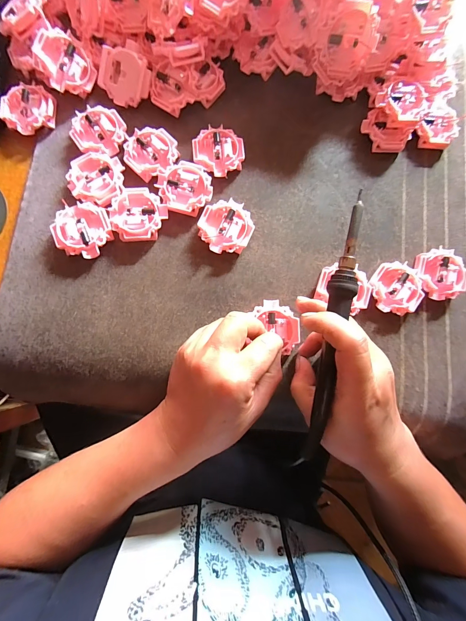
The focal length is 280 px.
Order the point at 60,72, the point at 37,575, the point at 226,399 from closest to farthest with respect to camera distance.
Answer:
1. the point at 226,399
2. the point at 37,575
3. the point at 60,72

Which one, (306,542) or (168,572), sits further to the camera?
(306,542)

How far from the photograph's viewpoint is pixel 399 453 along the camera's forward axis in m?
0.221

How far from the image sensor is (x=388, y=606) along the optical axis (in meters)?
0.206

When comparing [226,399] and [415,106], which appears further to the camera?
[415,106]

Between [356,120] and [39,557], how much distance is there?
52.2 centimetres

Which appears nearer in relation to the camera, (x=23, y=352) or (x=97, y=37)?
(x=23, y=352)

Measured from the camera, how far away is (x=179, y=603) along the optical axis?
19.0cm

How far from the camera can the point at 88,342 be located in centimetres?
26.0

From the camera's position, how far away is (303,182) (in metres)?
0.305

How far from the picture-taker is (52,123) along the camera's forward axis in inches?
11.53

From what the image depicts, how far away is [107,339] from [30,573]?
7.58 inches

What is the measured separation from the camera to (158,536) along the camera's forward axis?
243mm

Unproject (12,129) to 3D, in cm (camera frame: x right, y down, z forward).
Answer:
(-22.7, -18.7, 28.7)

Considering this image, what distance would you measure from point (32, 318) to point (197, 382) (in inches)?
6.98

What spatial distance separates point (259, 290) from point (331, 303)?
0.278 ft

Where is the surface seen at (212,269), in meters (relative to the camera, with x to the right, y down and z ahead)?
(-0.021, -0.041, 0.281)

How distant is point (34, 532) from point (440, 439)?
1.269 feet

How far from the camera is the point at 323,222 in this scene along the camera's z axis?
0.300m

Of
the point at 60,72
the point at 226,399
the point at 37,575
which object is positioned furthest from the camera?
the point at 60,72

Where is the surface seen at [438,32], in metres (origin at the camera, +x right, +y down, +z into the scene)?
(0.208, -0.282, 0.286)

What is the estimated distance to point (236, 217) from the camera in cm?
27.7

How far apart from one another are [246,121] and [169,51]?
0.096 metres
